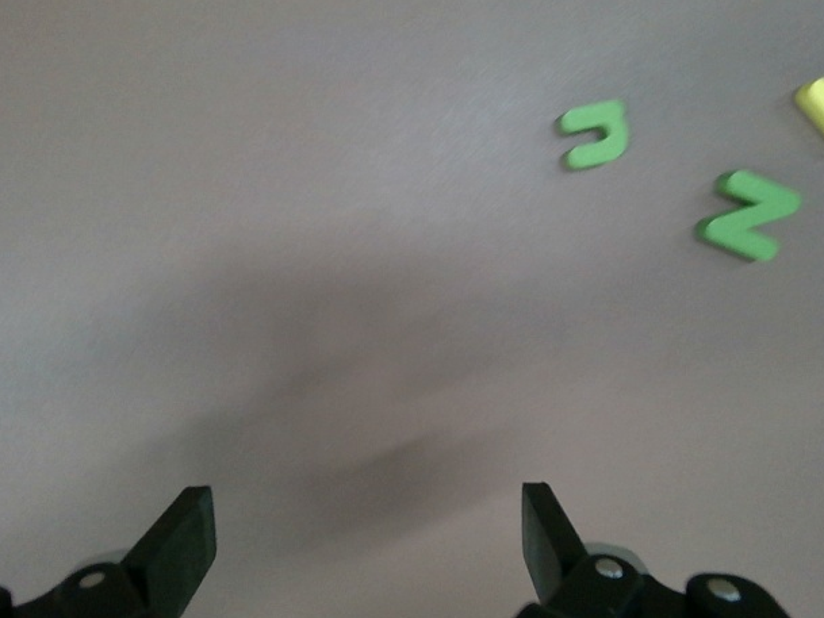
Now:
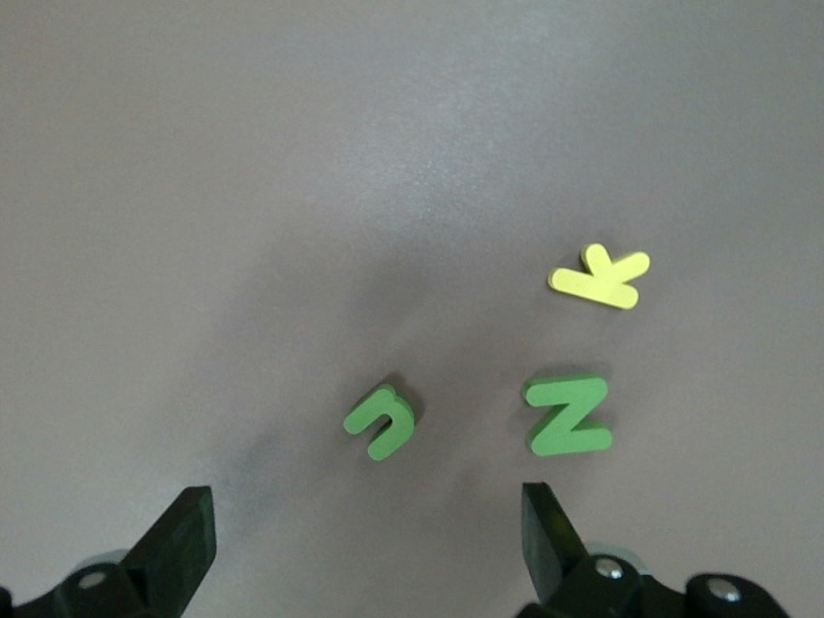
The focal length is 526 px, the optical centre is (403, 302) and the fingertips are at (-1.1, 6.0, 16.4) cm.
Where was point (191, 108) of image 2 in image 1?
out of view
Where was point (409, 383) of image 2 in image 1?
[636, 113]
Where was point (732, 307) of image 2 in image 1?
out of view
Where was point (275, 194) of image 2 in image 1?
out of view
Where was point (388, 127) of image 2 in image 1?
out of view
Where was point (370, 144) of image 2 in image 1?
out of view
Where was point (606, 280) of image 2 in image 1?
out of view
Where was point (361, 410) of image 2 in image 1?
[587, 110]
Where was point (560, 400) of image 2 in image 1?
[757, 196]
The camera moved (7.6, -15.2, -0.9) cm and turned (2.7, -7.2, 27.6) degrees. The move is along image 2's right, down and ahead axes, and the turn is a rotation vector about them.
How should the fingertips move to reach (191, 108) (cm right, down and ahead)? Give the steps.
In image 1: out of view, so can't triangulate
Estimated depth: about 20.4 cm
Right of the camera = (x - centre x) * depth / focal length = (191 - 403) * 20.4 / 526 = -8.2 cm
Down from the camera = (y - centre y) * depth / focal length = (108 - 302) * 20.4 / 526 = -7.5 cm
From the fingertips = (right, down, depth) - fingertips = (-8.2, -7.5, 20.4) - (-1.1, 6.0, 16.4) = (-7.1, -13.5, 4.0) cm
Between the fingers? no
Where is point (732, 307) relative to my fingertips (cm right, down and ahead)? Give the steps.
In image 1: out of view, so can't triangulate
Estimated depth: about 20.4 cm
Right of the camera = (x - centre x) * depth / focal length = (732 - 403) * 20.4 / 526 = 12.8 cm
Down from the camera = (y - centre y) * depth / focal length = (307 - 302) * 20.4 / 526 = 0.2 cm
From the fingertips = (right, down, depth) - fingertips = (12.8, 0.2, 20.4) - (-1.1, 6.0, 16.4) = (13.9, -5.8, 4.0) cm
Between the fingers? no
